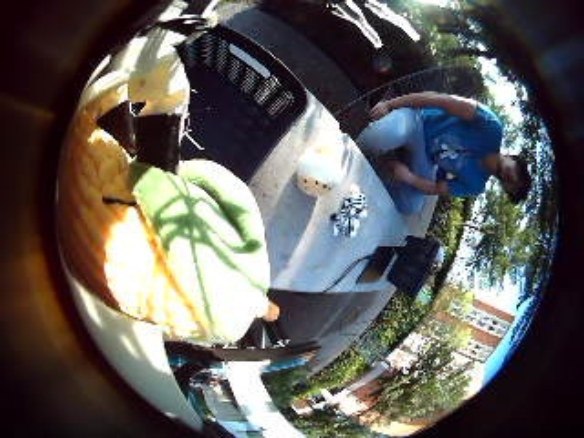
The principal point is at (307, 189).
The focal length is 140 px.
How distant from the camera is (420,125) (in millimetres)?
514

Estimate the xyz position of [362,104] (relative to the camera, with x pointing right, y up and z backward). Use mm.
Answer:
(552, 936, -1081)

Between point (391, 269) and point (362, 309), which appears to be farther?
point (362, 309)

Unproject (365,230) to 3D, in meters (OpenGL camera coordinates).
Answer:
(0.288, -0.135, -0.610)

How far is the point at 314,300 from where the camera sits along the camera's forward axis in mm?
1347

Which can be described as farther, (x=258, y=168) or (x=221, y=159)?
(x=221, y=159)

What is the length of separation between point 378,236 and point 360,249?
0.16m

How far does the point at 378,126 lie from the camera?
1.642 feet

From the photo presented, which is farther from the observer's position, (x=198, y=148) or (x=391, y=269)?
(x=391, y=269)

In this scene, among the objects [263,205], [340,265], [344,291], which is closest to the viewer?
[263,205]

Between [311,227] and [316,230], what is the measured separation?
2.9 cm

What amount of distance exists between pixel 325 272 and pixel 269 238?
317 millimetres

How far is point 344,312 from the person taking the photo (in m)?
1.83

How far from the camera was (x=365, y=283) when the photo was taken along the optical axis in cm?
79.1

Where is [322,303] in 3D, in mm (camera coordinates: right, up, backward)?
(211, -1245, -1439)

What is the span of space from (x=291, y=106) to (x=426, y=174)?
87.5 cm

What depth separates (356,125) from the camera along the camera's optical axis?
1.10 meters

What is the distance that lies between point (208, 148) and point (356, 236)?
0.61 metres

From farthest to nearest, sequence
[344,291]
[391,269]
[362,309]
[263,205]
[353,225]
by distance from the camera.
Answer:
[362,309], [391,269], [344,291], [353,225], [263,205]

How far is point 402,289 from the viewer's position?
2.626ft

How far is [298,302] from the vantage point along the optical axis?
48.42 inches

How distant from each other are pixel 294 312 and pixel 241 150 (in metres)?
1.64

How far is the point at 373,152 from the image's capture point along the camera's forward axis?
0.60 meters
